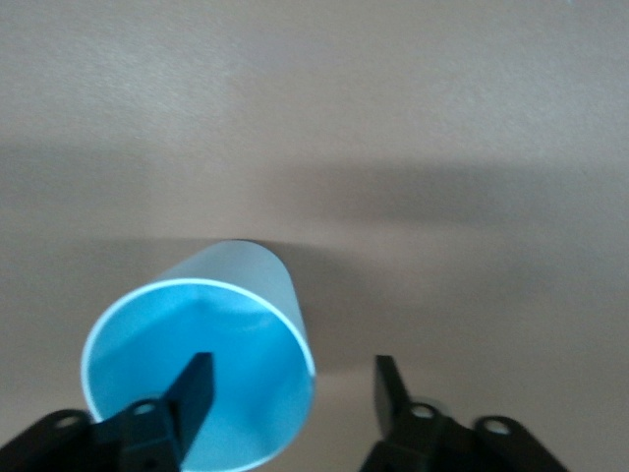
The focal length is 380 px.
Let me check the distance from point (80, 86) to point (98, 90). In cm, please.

0.9 cm

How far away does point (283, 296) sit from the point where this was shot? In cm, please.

14.3 cm

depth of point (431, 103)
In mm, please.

186 mm

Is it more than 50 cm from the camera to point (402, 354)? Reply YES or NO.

NO

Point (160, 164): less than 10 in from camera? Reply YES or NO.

YES

